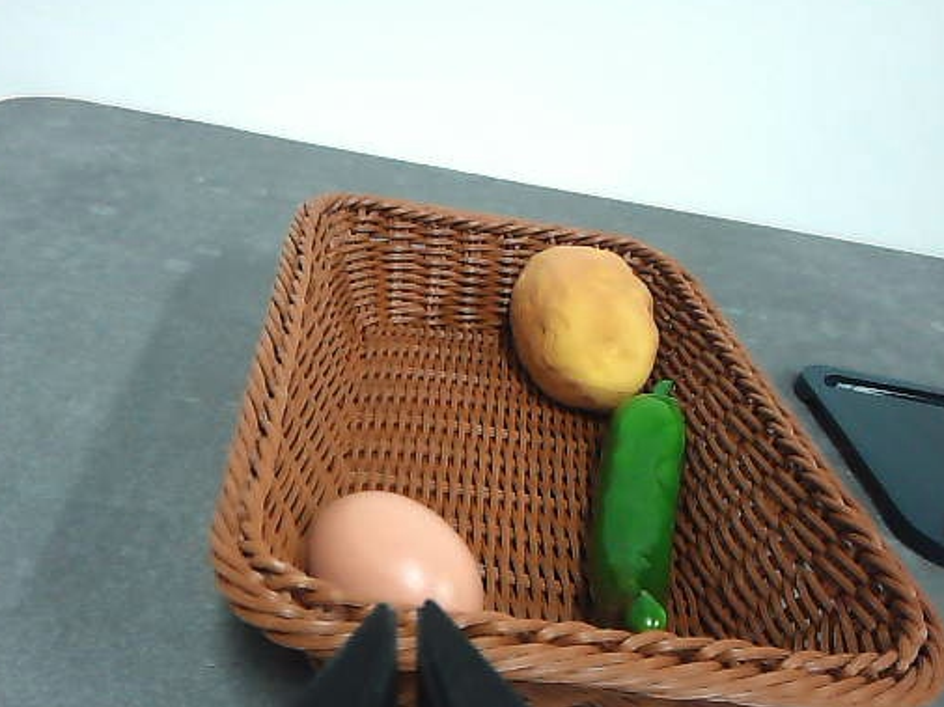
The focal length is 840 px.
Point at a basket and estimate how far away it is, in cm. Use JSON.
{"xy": [284, 405], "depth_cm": 26.3}
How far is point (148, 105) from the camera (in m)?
0.680
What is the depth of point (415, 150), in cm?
69.9
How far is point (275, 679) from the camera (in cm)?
25.2
